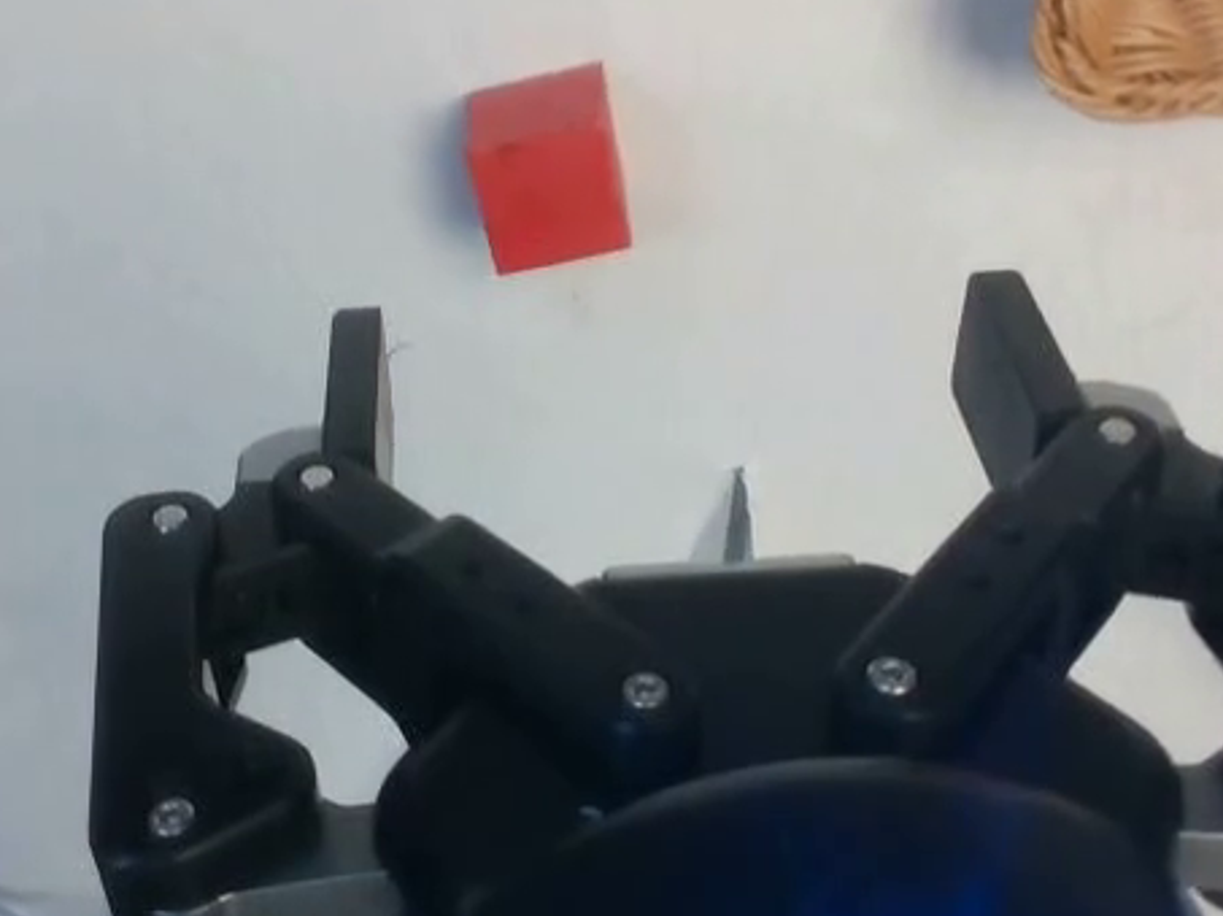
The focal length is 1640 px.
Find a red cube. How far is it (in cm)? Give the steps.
Location: (549, 166)
Endpoints: (525, 80), (565, 262)
Span in the image = √((565 - 525)² + (262 - 80)²) = 186 px
Real span ≈ 6.6 cm
Depth = focal length × real span / span in the image = 1640 × 6.6 / 186 = 58.2 cm
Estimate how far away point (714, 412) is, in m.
0.682
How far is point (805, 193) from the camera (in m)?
0.618
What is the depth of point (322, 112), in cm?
60.2
